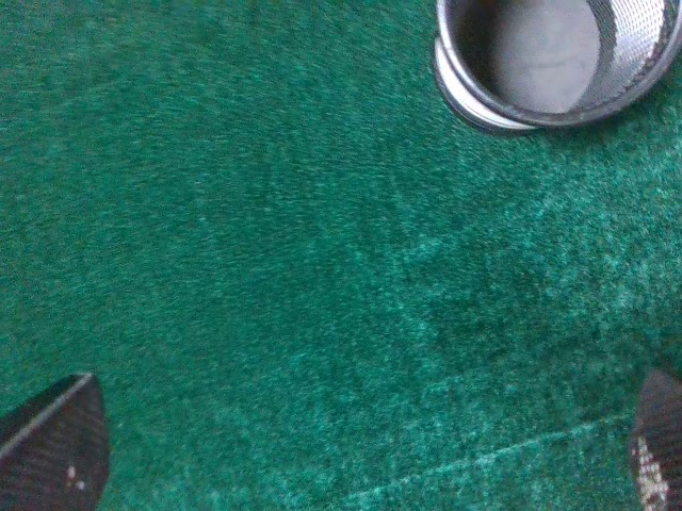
the surface at (577, 495) distance to camera - 350 mm
sensor-to-surface at (135, 494) distance - 370 mm
the surface at (34, 340) distance from lens - 365 mm
